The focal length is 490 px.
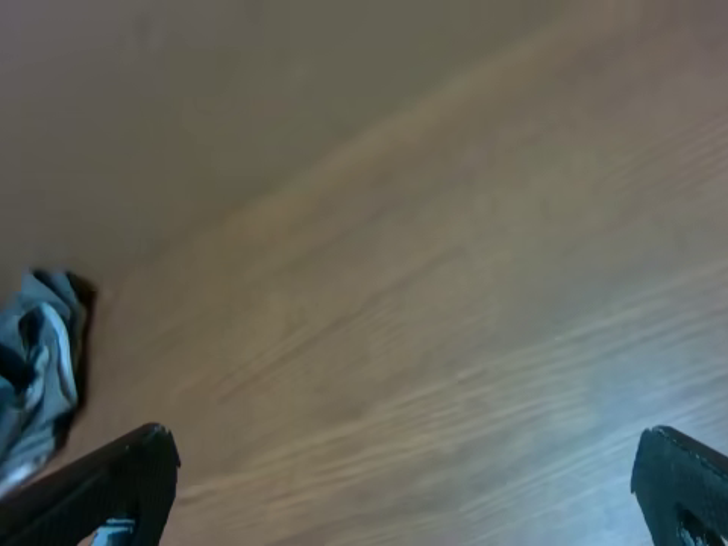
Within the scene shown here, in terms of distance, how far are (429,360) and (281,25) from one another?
1.264 ft

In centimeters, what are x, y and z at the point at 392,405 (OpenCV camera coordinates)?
(2.3, 10.5, 38.8)

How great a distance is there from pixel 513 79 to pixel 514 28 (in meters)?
0.08

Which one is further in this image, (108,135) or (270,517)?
(108,135)

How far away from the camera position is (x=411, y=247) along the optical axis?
18.52 inches

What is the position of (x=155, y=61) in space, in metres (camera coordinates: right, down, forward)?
(-0.220, -0.225, 0.538)

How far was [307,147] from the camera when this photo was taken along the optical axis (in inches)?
25.30

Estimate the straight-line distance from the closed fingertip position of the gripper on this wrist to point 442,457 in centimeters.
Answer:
27.0

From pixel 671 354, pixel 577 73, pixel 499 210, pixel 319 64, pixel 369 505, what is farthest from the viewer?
pixel 319 64

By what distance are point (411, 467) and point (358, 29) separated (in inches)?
17.72

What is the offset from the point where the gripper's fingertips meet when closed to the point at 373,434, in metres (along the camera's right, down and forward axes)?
(0.001, 0.091, 0.289)

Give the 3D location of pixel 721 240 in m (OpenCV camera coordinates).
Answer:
(0.242, -0.022, 0.311)

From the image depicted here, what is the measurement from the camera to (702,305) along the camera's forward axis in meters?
0.30

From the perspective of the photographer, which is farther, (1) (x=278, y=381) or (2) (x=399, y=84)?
(2) (x=399, y=84)

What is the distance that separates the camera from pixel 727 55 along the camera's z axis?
0.39 m

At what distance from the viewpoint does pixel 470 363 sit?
0.37 metres

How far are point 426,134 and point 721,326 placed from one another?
1.186 ft

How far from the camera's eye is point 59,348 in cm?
66.8

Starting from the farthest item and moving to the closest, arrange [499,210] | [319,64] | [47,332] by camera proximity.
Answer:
[47,332]
[319,64]
[499,210]

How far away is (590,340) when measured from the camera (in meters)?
0.33

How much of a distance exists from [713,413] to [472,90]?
0.41 meters

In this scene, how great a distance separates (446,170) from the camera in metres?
0.50

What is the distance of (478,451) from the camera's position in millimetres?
330

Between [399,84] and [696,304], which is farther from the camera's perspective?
[399,84]

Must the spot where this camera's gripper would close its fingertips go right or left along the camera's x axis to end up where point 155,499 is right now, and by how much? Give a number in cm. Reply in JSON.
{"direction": "left", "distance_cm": 4.5}

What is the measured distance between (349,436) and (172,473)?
0.31 meters

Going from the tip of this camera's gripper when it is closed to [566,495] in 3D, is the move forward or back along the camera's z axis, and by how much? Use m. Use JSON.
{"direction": "forward", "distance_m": 0.191}
